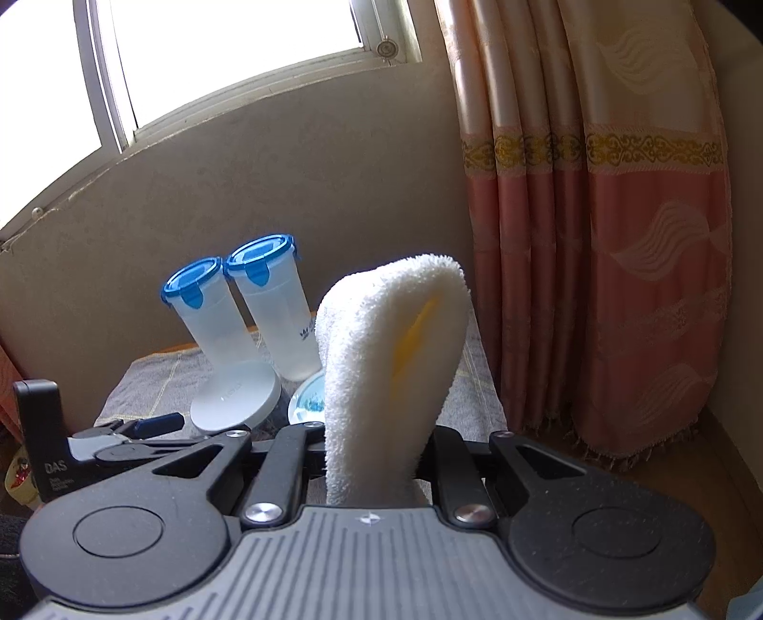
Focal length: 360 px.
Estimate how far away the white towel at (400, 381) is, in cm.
8.5
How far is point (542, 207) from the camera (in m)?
0.525
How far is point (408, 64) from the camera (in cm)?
52.6
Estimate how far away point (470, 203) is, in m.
0.598
